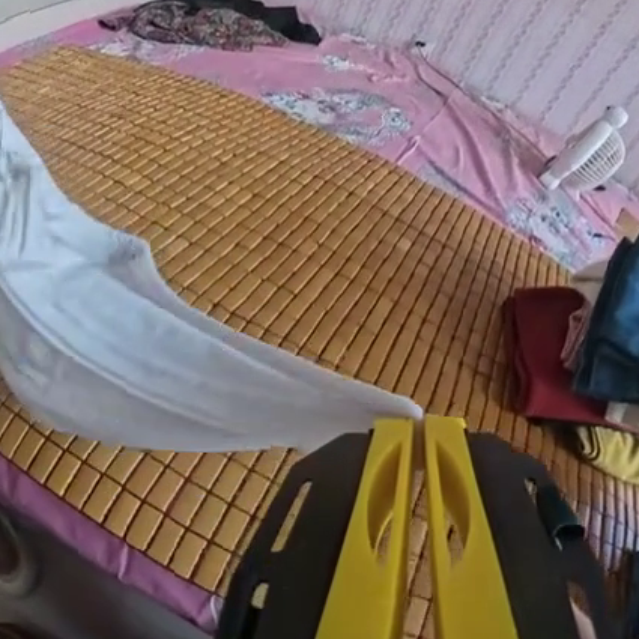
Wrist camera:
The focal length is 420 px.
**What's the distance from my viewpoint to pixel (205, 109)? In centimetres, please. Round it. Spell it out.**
Ninety-two centimetres.

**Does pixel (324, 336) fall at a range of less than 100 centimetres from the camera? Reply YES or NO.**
YES.

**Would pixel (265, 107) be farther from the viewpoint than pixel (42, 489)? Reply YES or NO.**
YES.

